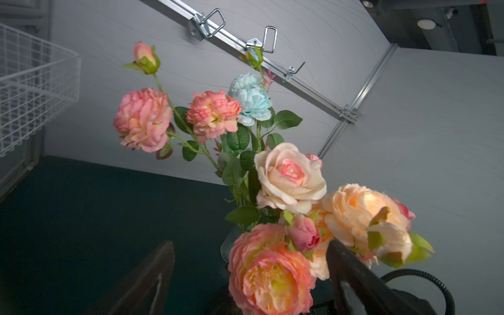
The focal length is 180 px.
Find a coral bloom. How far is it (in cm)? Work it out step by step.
Location: (212, 114)
Edges: (188, 122), (239, 104)
Apparent size = √((239 − 188)² + (122 − 104)²) = 54 px
Physical size ≈ 7.3 cm
Depth = focal length × physical size ÷ apparent size = 180 × 7.3 ÷ 54 = 24.3 cm
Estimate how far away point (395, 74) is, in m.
0.834
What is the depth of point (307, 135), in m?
0.953
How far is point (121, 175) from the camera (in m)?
0.654
